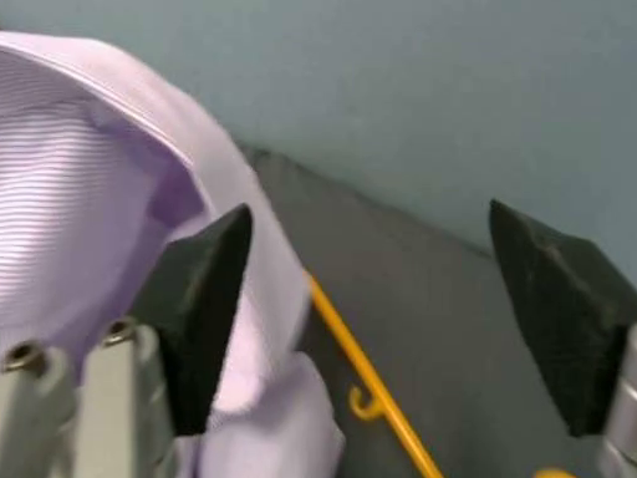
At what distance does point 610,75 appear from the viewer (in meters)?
0.29

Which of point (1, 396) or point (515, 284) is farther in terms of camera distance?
point (515, 284)

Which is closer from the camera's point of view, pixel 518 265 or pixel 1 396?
pixel 1 396

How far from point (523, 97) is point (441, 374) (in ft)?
0.62

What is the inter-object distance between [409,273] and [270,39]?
0.735 feet

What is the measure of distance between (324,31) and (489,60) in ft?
0.49

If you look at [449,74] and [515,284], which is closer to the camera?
[515,284]

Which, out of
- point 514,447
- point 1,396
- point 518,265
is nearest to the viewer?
point 1,396

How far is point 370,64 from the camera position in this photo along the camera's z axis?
375 millimetres

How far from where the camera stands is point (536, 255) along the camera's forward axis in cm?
11.0

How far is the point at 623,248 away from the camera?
361mm

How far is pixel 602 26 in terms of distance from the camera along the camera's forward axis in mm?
280

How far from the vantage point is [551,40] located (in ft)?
0.98

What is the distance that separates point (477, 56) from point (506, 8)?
0.119 feet

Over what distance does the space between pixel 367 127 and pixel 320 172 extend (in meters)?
0.08

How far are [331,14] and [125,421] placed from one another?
0.35 m

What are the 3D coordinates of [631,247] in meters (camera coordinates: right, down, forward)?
(0.291, 0.006, 0.357)

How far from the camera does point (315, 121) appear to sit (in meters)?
0.43

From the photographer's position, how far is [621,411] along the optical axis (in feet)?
0.28

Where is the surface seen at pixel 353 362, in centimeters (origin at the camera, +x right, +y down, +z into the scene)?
(2.8, 7.3, 31.7)

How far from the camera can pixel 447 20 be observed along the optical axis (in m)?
0.33

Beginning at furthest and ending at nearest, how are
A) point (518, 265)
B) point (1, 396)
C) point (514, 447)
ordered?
point (514, 447) → point (518, 265) → point (1, 396)

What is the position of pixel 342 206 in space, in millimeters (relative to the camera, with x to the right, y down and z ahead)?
(27, -27, 440)
